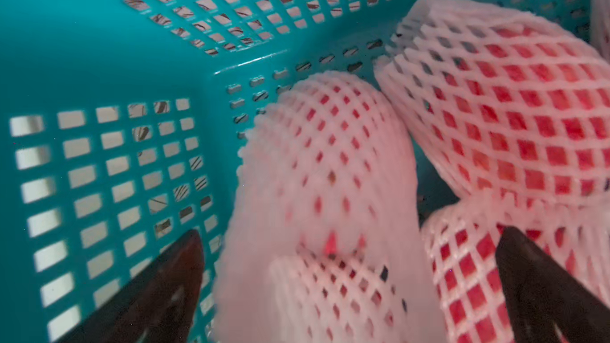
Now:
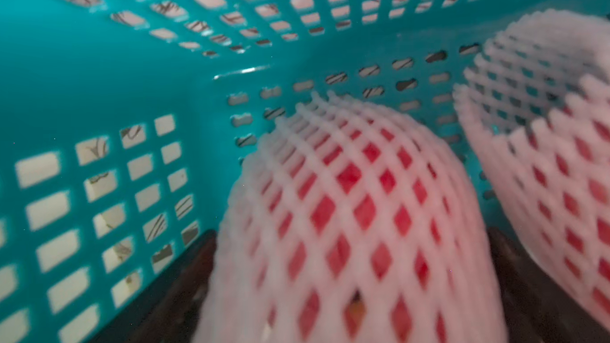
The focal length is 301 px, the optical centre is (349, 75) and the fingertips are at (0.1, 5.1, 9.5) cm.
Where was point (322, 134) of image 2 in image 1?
[292, 98]
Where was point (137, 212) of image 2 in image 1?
[169, 178]
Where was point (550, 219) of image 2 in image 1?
[422, 121]
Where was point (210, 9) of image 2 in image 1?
[208, 11]
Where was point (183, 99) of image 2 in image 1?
[195, 88]
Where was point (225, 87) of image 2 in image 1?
[224, 80]
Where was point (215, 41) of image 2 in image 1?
[214, 39]
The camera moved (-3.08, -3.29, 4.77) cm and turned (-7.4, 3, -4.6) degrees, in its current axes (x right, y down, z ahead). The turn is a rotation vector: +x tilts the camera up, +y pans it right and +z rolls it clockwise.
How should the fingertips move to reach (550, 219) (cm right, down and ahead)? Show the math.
Same point in image 1: (422, 121)
Lens distortion: small
Without the rotation = (422, 121) rotated by (7.4, -3, 4.6) degrees = (402, 86)
Parallax in x = 402 - 550 = -148 px
Pixels from centre = 402 - 349 = 53 px
Depth = (focal length * move right - pixels from centre * move ahead) / parallax = (301 * (-3.08) - 53 * 4.77) / (-148) = (-927.08 - 252.81) / (-148) = -1179.89 / (-148) = 8.0 cm
Right of the camera ~ 5.3 cm
Down from the camera ~ 3.6 cm
From the fingertips = (right, down, depth) - fingertips = (5.3, 3.6, 8.0) - (0.1, 5.1, 9.5) = (5.2, -1.5, -1.5) cm
Is that point where the fingertips would close? no
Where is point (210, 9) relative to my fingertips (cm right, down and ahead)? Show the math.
Same point in image 1: (208, 11)
Lens distortion: small
Without the rotation = (208, 11) rotated by (7.4, -3, 4.6) degrees = (190, -46)
Parallax in y = -46 - 9 = -55 px
Pixels from centre = -46 - 75 = -121 px
Depth = (focal length * move down - pixels from centre * move ahead) / parallax = (301 * (-3.29) - (-121) * 4.77) / (-55) = (-990.29 - (-577.17)) / (-55) = -413.12 / (-55) = 7.5 cm
Right of the camera = (x - centre x) * depth / focal length = (210 - 349) * 7.5 / 301 = -3.5 cm
Down from the camera = (y - centre y) * depth / focal length = (9 - 75) * 7.5 / 301 = -1.6 cm
From the fingertips = (right, down, depth) - fingertips = (-3.5, -1.6, 7.5) - (0.1, 5.1, 9.5) = (-3.6, -6.7, -2.0) cm
Is that point where the fingertips would close? no
